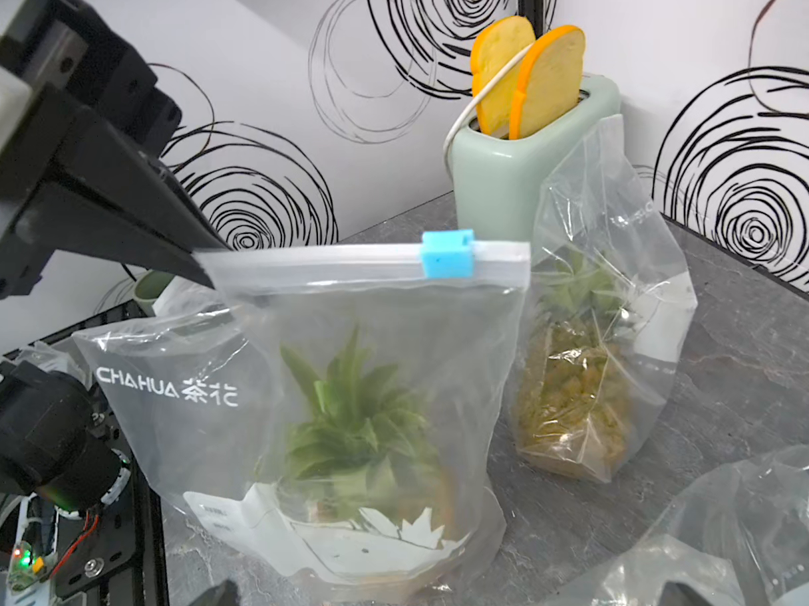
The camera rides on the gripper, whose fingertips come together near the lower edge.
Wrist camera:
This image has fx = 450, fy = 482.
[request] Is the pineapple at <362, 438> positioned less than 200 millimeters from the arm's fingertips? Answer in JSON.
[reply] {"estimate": true}
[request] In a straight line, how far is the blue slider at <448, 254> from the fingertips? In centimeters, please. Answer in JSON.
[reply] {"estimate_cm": 9.2}
